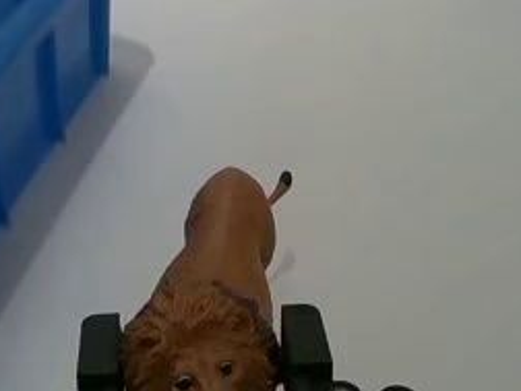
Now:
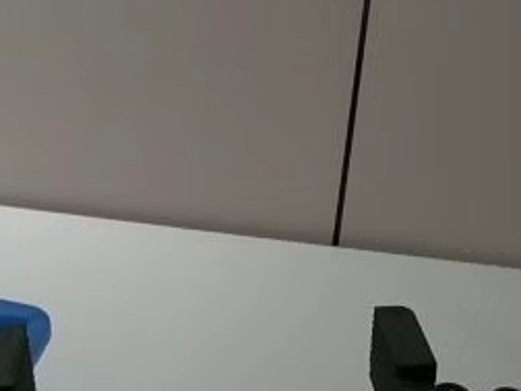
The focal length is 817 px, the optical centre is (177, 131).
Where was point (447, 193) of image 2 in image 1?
out of view
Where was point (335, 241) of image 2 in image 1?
out of view
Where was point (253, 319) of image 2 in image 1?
out of view
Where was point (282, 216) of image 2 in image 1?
out of view
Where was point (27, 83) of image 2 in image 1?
out of view
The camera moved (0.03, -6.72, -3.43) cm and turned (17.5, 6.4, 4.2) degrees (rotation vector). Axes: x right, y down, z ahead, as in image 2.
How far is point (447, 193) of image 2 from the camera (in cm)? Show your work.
Same point in image 1: out of view, so can't triangulate
Estimated depth ≈ 54.4 cm
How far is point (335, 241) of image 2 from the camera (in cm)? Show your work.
Same point in image 1: out of view, so can't triangulate
Estimated depth ≈ 57.3 cm
